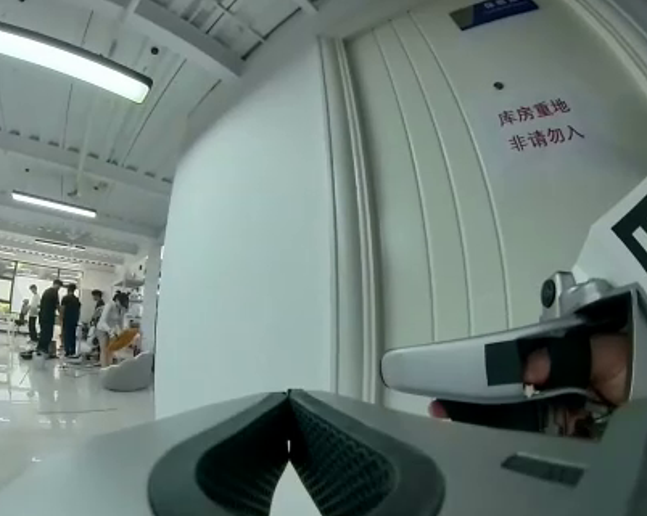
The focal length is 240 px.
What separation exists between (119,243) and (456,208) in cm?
465.2

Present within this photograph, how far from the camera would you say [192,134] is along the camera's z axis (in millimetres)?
1654

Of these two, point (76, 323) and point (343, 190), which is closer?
point (343, 190)

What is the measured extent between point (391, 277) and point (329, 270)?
0.557 ft

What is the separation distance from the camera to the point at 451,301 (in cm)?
53.4

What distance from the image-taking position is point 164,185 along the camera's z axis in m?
2.82

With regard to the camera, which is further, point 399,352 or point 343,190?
point 343,190

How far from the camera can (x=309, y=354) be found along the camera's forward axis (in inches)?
26.64

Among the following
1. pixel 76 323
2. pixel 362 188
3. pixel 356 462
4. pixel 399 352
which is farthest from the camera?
pixel 76 323

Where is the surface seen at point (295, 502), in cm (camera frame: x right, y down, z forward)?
(-5.6, 73.5, 52.8)

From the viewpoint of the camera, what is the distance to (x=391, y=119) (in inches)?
27.71

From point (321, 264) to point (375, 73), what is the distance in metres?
0.71

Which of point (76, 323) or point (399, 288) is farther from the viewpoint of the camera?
point (76, 323)

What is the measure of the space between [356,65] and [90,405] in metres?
3.81

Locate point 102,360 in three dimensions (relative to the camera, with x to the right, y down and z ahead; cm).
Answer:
(-331.3, 154.7, 257.2)

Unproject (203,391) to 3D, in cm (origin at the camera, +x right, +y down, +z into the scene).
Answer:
(-55.9, 64.1, 96.7)

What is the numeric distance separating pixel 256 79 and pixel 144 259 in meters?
3.63

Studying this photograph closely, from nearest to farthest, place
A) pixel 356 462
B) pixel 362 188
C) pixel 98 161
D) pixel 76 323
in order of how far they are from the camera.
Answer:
1. pixel 356 462
2. pixel 362 188
3. pixel 98 161
4. pixel 76 323

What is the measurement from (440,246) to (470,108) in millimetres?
391

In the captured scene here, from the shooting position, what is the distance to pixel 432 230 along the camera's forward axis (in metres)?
0.59

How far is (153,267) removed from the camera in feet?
10.75

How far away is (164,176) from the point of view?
2672 millimetres

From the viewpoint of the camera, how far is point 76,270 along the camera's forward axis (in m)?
2.95
